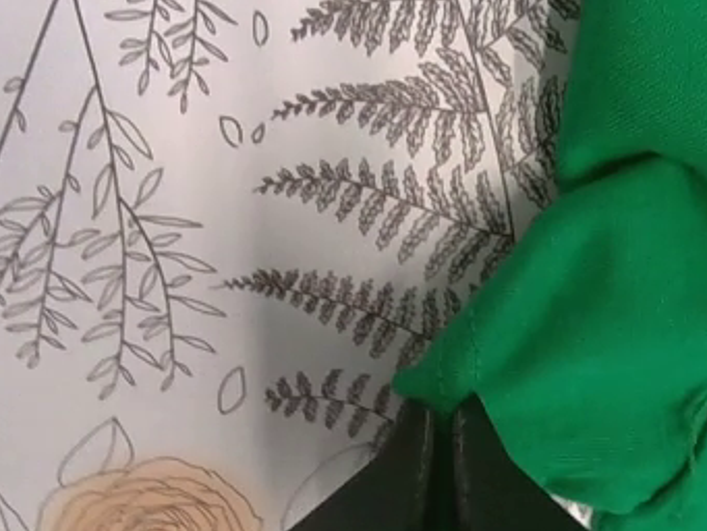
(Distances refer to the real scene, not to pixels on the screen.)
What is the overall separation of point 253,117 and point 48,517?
81mm

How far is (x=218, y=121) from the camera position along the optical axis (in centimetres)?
13.6

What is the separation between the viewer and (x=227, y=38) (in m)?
0.13

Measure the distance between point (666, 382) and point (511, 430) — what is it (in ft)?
0.10

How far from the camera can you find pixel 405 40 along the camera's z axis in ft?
0.45

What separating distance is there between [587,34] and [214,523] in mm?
111

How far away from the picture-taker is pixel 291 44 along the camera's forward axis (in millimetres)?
134

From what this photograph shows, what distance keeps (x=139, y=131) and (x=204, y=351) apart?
0.127 ft

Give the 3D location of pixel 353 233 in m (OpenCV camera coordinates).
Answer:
(0.000, -0.005, 0.144)

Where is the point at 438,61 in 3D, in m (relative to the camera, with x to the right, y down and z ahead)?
(0.014, -0.034, 0.138)

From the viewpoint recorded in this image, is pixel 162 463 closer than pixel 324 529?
No

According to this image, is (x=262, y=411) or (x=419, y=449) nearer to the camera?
(x=419, y=449)

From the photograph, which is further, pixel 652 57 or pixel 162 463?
pixel 162 463

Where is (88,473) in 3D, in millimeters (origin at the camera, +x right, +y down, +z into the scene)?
(-47, 38, 151)

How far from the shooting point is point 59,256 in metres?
0.14

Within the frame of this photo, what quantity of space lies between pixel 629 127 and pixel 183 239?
0.249 feet

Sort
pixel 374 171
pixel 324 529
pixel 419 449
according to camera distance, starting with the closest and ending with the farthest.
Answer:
pixel 324 529
pixel 419 449
pixel 374 171

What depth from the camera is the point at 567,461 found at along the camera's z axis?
150 mm

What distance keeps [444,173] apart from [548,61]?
26mm

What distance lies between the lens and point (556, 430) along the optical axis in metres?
0.15

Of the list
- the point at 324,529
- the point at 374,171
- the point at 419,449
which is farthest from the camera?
the point at 374,171

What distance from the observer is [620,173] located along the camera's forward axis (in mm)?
133

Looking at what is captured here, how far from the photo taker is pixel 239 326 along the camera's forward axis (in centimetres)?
14.6
